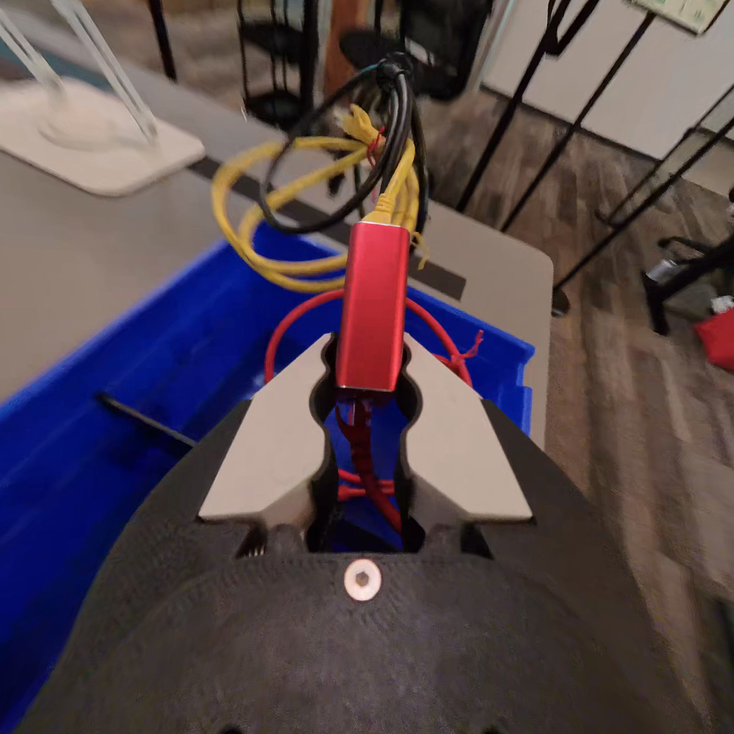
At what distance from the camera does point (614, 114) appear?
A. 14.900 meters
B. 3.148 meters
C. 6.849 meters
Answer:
B
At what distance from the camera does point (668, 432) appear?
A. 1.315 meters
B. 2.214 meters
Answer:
A
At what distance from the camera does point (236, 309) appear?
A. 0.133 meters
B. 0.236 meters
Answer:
B
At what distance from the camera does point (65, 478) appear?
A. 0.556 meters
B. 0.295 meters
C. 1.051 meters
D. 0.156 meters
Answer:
D
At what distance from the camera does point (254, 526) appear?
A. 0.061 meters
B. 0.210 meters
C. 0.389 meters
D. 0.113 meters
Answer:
A
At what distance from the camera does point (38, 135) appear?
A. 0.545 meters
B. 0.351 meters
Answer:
B
